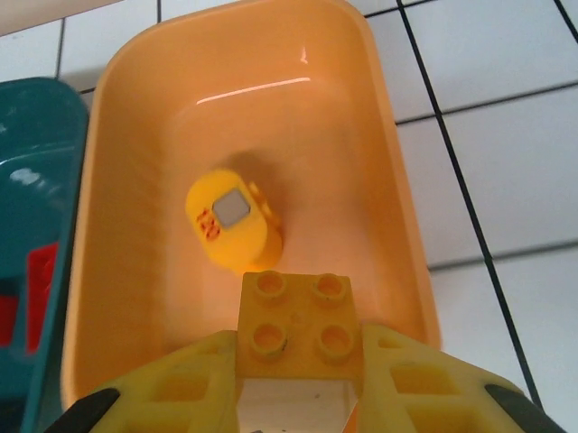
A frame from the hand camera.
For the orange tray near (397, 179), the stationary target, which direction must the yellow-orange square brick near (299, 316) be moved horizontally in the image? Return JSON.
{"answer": "right"}

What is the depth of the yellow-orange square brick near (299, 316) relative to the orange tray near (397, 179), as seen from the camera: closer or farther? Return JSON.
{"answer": "closer"}

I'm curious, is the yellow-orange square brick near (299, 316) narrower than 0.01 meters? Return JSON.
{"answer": false}

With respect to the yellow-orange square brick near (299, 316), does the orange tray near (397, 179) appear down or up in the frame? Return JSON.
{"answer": "up"}

